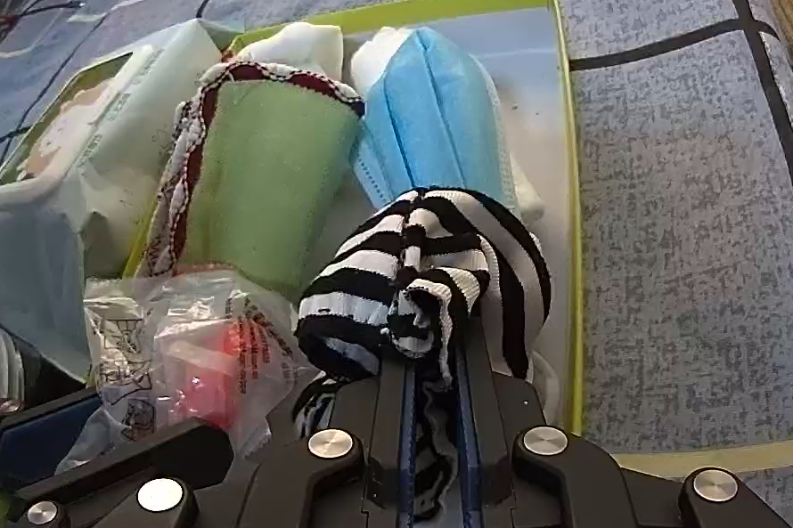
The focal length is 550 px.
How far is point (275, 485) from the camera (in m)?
0.068
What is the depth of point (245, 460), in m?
0.115
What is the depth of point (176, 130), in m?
0.160
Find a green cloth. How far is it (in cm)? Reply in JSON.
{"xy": [277, 140], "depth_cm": 15.5}
